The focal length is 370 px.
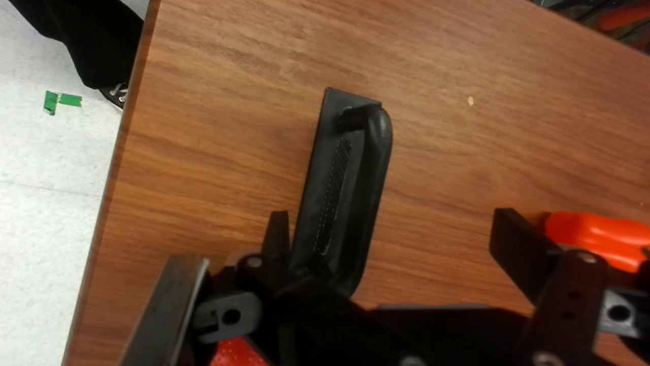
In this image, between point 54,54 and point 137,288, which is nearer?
point 137,288

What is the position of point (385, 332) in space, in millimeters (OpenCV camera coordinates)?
(13, 31, 77)

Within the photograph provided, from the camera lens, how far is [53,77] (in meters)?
0.807

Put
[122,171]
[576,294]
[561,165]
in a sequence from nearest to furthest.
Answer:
[576,294], [122,171], [561,165]

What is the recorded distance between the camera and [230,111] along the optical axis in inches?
7.81

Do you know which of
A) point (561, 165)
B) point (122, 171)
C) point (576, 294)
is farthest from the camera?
point (561, 165)

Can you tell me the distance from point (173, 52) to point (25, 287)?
3.004ft

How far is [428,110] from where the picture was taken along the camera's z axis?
228 mm

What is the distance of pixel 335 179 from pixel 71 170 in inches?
33.14

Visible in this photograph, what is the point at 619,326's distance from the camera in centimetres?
11.3

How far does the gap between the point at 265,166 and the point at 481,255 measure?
15.5 cm

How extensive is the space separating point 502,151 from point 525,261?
12.7cm

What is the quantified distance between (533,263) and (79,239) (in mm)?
956

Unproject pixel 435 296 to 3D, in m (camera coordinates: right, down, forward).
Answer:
(0.073, 0.074, 0.244)

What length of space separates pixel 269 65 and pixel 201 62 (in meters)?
0.035

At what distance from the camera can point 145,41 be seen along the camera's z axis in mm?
188

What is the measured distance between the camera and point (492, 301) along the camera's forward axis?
25.5 cm

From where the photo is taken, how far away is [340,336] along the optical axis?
0.259ft

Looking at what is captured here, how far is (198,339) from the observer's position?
0.086m

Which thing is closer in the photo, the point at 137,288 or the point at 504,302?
the point at 137,288

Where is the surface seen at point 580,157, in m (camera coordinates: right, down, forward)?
(0.179, -0.018, 0.261)

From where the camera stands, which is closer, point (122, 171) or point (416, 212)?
point (122, 171)

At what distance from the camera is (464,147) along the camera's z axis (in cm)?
23.7
